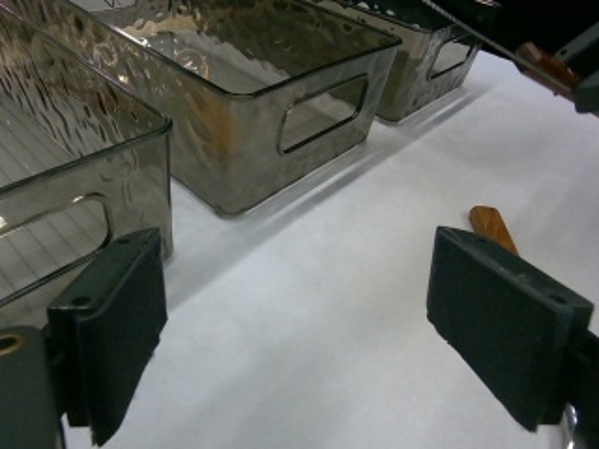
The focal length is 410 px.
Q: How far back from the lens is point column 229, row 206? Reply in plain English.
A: Seen from the camera, point column 229, row 206 lies at a depth of 0.226 meters.
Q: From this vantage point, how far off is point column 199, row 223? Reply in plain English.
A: The estimated depth of point column 199, row 223 from the camera is 0.226 meters.
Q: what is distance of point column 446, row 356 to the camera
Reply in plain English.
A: In camera coordinates, point column 446, row 356 has a depth of 0.192 meters.
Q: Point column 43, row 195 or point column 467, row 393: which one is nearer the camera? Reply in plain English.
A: Of point column 43, row 195 and point column 467, row 393, the lower depth value goes to point column 43, row 195.
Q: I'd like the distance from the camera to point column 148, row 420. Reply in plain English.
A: Looking through the camera, point column 148, row 420 is about 0.147 meters away.
